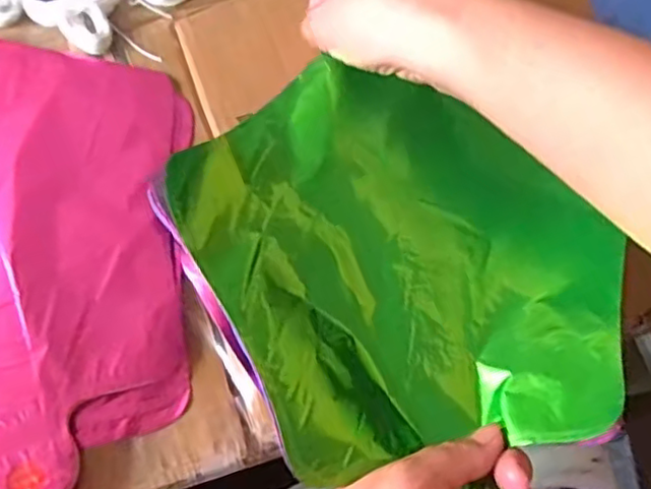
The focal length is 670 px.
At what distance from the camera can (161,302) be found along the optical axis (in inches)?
12.45

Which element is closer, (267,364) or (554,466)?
(267,364)

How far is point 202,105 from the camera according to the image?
361 millimetres

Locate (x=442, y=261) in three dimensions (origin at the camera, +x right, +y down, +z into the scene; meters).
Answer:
(0.060, 0.009, 0.344)

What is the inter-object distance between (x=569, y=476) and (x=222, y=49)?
401 millimetres

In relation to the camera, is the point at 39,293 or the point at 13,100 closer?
the point at 39,293

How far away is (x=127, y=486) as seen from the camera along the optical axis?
0.287 meters

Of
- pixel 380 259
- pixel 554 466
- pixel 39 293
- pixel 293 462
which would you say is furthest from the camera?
pixel 554 466

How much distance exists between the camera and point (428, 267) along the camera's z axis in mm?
341

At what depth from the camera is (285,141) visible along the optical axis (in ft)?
1.123

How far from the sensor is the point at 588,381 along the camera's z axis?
0.975ft

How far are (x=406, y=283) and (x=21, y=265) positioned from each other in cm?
18.5

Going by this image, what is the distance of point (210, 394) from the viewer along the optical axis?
12.18 inches

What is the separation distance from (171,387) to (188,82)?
0.165 metres

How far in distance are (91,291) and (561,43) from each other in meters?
0.226

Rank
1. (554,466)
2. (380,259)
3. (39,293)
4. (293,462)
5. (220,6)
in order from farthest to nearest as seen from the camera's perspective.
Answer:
(554,466) → (220,6) → (380,259) → (39,293) → (293,462)

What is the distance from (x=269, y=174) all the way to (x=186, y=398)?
0.116 m

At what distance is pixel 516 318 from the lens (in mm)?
329

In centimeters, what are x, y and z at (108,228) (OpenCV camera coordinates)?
(-10.6, -0.8, 32.3)

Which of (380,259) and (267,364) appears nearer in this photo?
(267,364)

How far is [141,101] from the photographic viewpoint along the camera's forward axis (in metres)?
0.354

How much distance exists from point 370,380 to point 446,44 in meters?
0.150

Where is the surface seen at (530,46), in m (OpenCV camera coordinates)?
(0.076, -0.073, 0.253)
